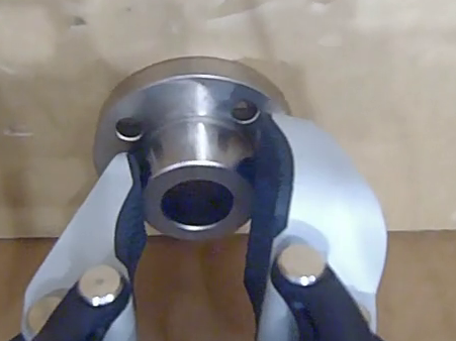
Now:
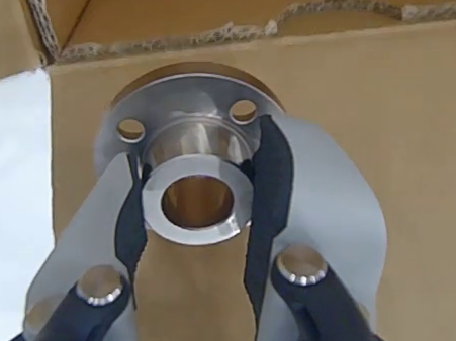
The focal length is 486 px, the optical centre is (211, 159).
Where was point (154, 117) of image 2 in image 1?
moved
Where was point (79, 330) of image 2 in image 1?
on the gripper
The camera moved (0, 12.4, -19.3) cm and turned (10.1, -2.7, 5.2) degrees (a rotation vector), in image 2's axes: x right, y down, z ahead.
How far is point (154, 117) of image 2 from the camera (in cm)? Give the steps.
In image 1: it moved, so can't triangulate
Depth ≈ 12.9 cm
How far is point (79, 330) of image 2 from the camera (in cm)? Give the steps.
In image 1: it moves with the camera, so can't triangulate
Depth ≈ 8.0 cm
